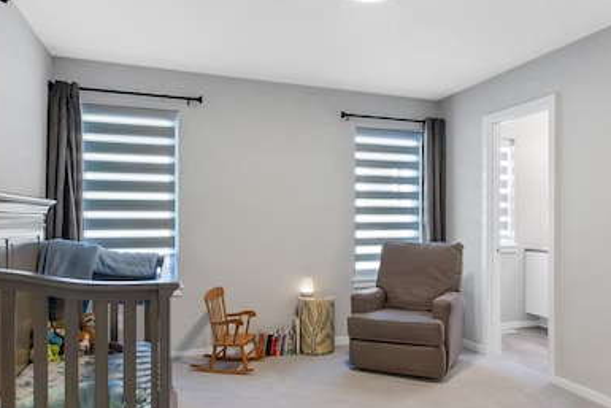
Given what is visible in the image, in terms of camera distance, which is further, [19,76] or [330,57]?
[330,57]

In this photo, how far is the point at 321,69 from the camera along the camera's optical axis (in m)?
4.12

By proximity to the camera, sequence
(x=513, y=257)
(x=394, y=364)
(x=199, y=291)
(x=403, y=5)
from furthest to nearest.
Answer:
(x=513, y=257) → (x=199, y=291) → (x=394, y=364) → (x=403, y=5)

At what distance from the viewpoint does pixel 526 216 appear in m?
5.37

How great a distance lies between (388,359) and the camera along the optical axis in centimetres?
369

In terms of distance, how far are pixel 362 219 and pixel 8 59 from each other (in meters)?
3.05

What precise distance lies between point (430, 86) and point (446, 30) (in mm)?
1409

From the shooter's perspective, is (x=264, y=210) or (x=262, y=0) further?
(x=264, y=210)

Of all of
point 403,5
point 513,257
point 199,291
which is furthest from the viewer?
point 513,257

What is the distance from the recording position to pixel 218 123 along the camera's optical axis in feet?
14.6

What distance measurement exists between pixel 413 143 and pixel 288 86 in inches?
55.0

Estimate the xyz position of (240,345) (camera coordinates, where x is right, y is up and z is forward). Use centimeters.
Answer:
(-49, -110, 397)

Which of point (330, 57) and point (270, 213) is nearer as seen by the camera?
point (330, 57)

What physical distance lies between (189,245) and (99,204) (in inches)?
30.0

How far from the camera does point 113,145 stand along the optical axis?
4.21 m

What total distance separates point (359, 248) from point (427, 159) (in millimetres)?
1121

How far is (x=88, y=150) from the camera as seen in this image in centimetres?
418

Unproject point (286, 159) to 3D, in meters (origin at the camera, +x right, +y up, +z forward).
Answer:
(-0.16, 0.40, 4.60)

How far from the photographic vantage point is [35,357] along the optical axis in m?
1.89

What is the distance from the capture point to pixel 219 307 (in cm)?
424

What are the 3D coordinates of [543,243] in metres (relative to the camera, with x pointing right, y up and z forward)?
(2.70, -0.45, 5.38)

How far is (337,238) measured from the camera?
15.5 feet

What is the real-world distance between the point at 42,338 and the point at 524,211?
192 inches
